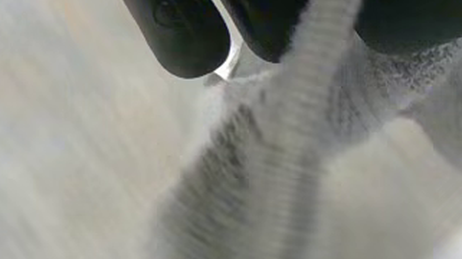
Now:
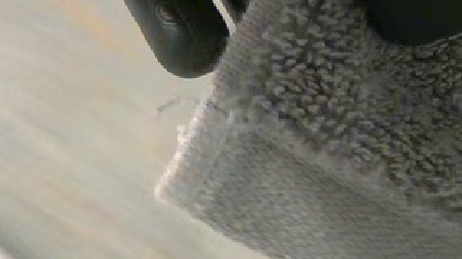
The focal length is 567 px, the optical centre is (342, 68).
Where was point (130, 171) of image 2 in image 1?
out of view
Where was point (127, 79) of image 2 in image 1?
out of view
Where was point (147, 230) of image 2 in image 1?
out of view
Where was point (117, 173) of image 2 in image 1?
out of view
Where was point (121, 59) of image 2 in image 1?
out of view
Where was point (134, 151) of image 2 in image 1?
out of view
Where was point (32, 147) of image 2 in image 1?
out of view
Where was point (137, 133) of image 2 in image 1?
out of view
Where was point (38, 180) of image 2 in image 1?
out of view
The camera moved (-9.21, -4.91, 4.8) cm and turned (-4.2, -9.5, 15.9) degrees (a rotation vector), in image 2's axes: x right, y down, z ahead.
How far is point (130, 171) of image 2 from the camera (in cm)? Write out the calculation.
In image 1: out of view, so can't triangulate
Depth ≈ 55.0 cm
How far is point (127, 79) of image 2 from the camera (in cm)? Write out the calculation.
In image 1: out of view, so can't triangulate
Depth ≈ 55.5 cm
